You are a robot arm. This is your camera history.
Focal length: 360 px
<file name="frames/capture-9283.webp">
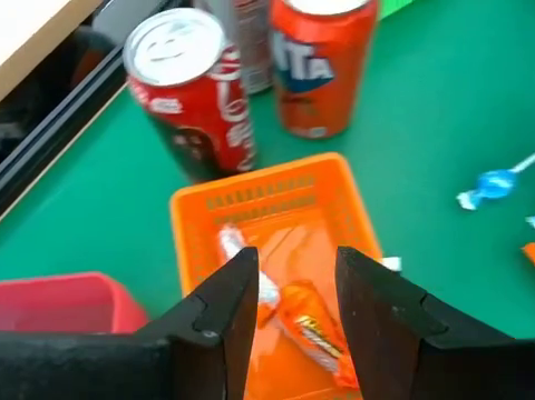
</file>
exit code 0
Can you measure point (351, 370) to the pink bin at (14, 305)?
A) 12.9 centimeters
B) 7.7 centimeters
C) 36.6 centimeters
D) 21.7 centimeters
D
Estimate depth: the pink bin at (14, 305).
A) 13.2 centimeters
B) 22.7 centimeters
B
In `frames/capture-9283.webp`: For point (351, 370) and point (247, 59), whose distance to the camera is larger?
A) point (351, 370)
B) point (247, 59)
B
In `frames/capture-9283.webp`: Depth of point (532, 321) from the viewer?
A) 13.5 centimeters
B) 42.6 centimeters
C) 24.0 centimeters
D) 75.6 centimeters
C
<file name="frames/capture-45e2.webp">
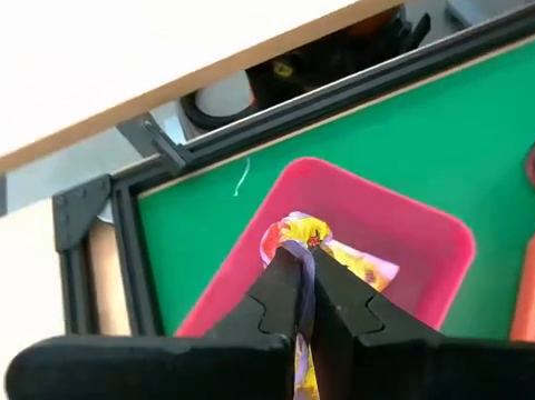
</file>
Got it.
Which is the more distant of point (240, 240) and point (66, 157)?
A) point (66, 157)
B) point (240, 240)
A
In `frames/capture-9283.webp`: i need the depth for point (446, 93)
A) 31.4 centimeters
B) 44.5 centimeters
A
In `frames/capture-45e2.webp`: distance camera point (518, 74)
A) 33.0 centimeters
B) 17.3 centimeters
A
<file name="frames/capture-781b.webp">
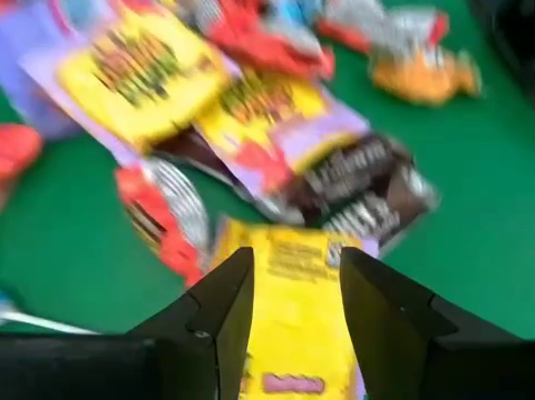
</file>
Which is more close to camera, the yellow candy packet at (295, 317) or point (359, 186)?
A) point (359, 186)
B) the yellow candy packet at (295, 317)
B
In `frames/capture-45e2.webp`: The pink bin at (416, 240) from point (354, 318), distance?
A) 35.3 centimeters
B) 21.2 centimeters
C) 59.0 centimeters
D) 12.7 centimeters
B
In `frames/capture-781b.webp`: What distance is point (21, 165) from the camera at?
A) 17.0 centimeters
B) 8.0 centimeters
A
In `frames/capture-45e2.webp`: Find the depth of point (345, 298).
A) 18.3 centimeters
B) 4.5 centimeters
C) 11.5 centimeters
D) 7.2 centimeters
D
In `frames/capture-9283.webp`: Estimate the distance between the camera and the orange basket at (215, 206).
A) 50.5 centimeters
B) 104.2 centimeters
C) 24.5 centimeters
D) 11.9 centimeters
C
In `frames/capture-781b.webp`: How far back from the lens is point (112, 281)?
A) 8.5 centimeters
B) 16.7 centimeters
B
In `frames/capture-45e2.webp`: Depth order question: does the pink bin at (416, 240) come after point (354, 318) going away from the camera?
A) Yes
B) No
A
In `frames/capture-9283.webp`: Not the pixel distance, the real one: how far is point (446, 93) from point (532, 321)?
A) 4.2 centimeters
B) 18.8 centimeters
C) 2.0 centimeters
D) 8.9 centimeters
B
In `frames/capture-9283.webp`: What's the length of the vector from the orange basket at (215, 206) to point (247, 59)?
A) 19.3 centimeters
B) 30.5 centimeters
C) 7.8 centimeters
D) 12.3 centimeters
D
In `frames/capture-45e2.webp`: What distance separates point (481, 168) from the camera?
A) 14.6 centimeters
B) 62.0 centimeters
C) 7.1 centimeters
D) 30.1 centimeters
D
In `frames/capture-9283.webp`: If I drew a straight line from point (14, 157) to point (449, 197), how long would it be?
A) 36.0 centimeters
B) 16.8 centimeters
A
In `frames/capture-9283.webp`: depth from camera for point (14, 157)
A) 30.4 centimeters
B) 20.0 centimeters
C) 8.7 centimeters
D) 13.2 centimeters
A
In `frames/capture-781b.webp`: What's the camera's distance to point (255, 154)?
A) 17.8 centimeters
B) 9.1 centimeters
A
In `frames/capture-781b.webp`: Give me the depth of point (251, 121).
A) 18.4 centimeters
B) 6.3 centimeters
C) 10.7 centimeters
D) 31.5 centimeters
A
